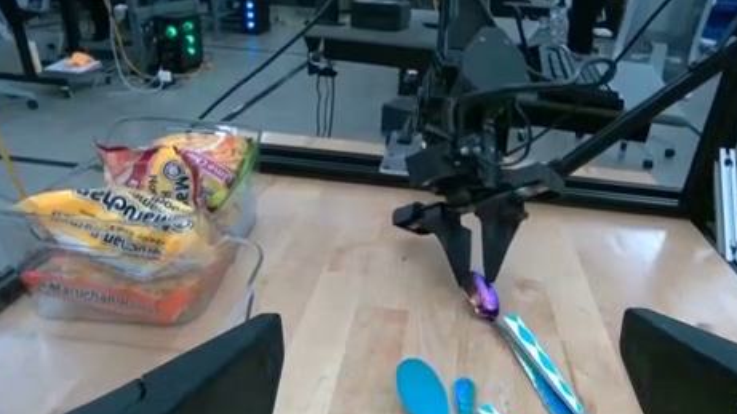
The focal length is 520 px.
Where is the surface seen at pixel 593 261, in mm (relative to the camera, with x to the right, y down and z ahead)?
(258, 62, 574)

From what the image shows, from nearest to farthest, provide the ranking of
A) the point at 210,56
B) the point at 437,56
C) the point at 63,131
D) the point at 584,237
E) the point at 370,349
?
the point at 370,349, the point at 437,56, the point at 584,237, the point at 63,131, the point at 210,56

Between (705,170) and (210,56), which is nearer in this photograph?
(705,170)

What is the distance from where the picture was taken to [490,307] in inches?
18.44

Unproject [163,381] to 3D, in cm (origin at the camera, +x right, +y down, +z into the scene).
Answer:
(-2.9, 2.5, 7.4)

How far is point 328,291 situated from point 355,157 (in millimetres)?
329

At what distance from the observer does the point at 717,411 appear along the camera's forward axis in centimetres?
7.4

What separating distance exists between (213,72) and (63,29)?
113.8 cm

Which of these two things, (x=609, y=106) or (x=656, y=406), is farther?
(x=609, y=106)

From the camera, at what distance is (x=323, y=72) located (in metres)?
1.179

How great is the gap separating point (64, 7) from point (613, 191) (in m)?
4.371

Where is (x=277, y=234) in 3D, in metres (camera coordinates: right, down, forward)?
(-0.104, 0.032, 0.603)

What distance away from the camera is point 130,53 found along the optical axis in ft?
14.388

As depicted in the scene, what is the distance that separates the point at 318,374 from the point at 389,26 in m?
0.871

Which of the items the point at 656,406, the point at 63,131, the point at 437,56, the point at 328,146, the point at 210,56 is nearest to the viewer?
the point at 656,406

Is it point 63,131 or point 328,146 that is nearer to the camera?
point 328,146

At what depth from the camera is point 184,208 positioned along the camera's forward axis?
449 mm

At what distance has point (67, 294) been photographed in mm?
438

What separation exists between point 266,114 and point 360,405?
3.372 metres

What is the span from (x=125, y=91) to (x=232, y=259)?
4030 millimetres

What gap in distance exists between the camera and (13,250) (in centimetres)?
42.1

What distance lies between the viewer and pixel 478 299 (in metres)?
0.476

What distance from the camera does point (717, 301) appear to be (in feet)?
1.681
